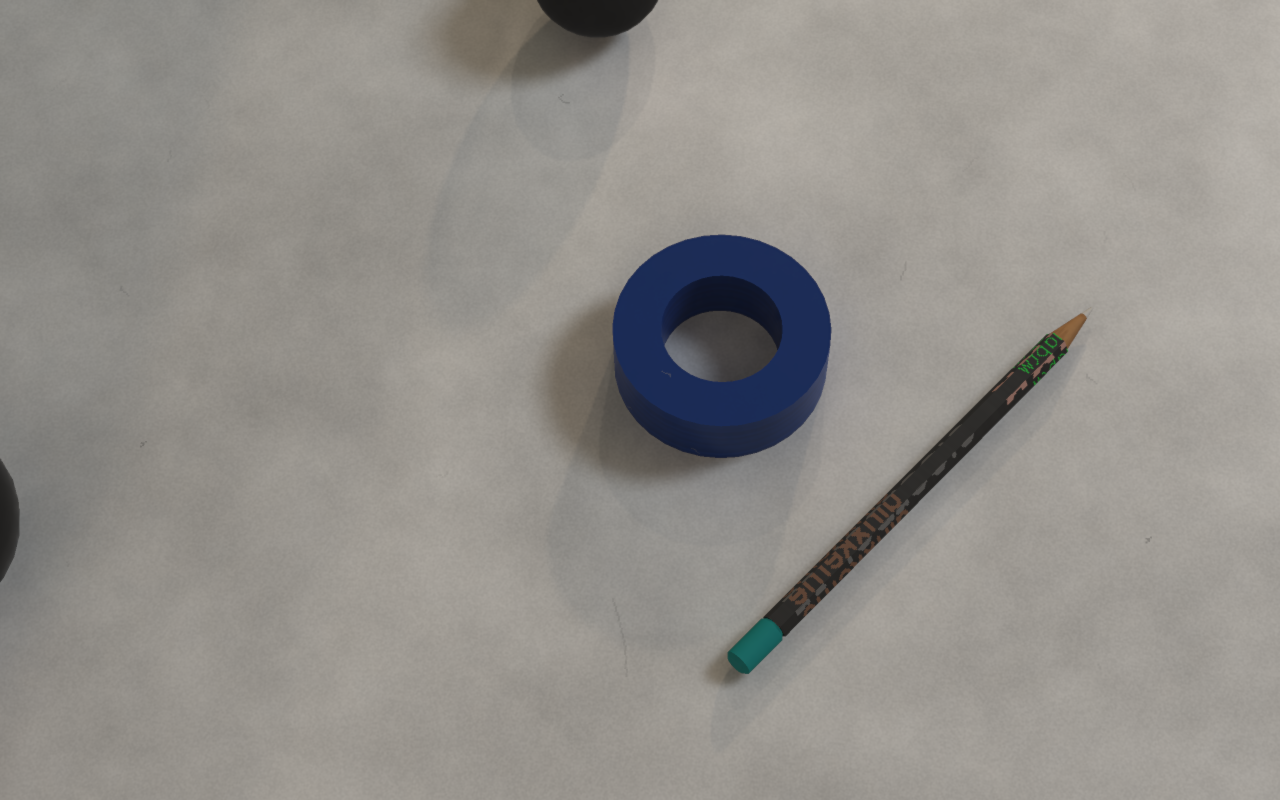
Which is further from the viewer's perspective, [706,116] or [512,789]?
[706,116]

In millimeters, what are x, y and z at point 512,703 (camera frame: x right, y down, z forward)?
(-32, 76, 534)

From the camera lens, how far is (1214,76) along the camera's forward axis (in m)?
0.618

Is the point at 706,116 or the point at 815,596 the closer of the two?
the point at 815,596

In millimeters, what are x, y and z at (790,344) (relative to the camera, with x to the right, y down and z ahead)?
(39, -15, 558)

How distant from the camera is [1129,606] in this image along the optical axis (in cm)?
54.4

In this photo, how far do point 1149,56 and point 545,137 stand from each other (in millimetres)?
178

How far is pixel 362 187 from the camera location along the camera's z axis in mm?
605

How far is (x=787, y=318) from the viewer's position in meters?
0.561

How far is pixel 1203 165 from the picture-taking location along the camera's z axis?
604mm

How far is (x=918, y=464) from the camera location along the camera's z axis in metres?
0.557

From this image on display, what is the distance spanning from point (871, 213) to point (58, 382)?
0.750 ft

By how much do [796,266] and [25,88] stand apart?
23.4cm

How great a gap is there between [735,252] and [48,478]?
0.630ft

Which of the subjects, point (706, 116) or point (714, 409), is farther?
point (706, 116)

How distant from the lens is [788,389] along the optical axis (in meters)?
0.552

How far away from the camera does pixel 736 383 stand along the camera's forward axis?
1.814ft

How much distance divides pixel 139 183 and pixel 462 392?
0.116m

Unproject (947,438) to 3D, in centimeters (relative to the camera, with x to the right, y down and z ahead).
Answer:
(8.1, 1.0, 55.8)

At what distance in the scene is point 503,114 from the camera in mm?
615

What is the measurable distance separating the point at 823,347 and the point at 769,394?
20mm
